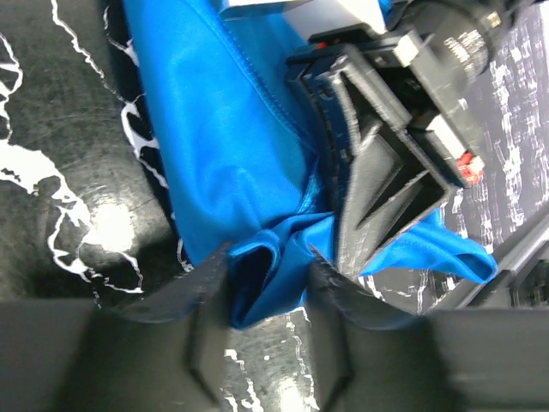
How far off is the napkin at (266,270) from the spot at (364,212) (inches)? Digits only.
2.5
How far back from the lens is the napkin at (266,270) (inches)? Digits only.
5.5
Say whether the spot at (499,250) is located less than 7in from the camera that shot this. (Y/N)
N
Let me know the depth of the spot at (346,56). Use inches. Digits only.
5.2
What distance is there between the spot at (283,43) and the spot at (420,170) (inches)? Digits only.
3.9
